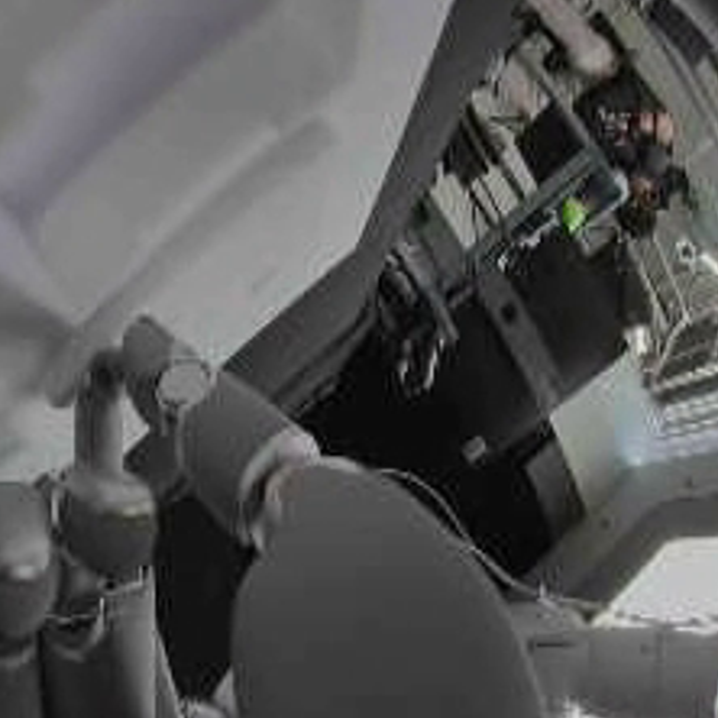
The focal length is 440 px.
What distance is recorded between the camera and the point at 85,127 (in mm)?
64

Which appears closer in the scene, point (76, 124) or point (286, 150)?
point (76, 124)

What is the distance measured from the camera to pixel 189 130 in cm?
7.6

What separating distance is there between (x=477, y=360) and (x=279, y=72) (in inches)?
45.70

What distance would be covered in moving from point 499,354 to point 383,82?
1078 mm

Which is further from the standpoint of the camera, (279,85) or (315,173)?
(315,173)

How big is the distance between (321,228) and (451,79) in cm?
8.6

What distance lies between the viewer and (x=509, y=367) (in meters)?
1.149

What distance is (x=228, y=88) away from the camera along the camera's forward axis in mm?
78

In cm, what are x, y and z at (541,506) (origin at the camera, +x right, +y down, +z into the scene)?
(134.6, 75.1, 303.7)

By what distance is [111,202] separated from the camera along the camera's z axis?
0.072 metres

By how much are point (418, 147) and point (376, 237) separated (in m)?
0.101

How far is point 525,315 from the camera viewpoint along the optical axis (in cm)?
112.2

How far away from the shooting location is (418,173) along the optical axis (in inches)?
11.45

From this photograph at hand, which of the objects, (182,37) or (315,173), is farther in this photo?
(315,173)

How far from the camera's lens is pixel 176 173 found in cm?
7.5

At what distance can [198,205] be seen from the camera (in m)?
0.115

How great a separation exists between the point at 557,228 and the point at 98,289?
133.7 centimetres

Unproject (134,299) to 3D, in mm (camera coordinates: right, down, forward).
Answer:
(-62, -16, 113)

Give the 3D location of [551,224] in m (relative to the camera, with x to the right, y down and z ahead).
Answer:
(0.557, -0.316, 1.247)

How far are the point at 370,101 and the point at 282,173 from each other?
42 millimetres
